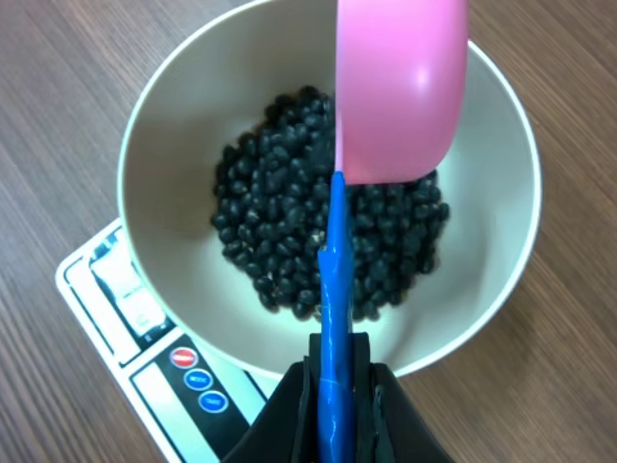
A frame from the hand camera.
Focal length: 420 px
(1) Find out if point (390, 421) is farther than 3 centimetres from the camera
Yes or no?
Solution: Yes.
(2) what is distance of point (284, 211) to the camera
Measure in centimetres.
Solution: About 20.5 centimetres.
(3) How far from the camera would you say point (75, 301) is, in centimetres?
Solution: About 24.8 centimetres.
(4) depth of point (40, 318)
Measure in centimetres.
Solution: About 26.3 centimetres.
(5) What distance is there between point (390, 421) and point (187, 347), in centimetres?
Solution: About 18.8 centimetres.
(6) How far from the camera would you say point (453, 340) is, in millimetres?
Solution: About 149 millimetres.
